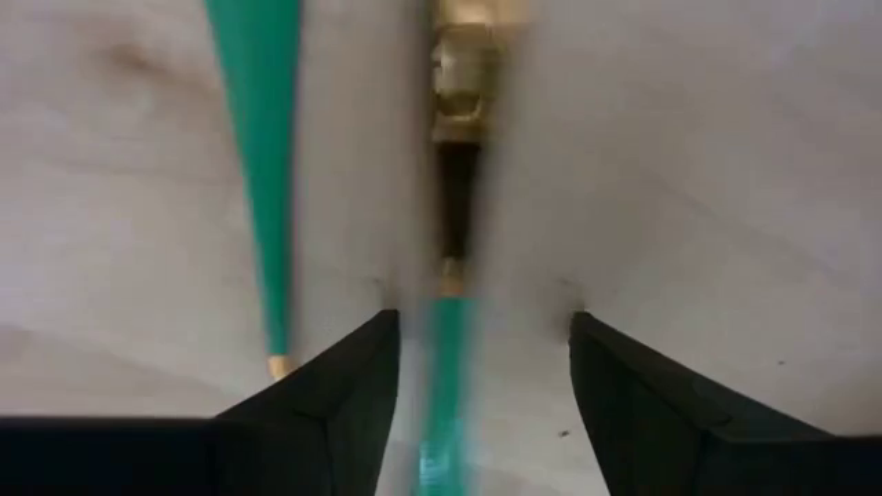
Question: Figure out the three-component gripper-frame offset to the teal handle at (255, 25).
Answer: 45 mm to the left, then 66 mm up, then 5 mm back

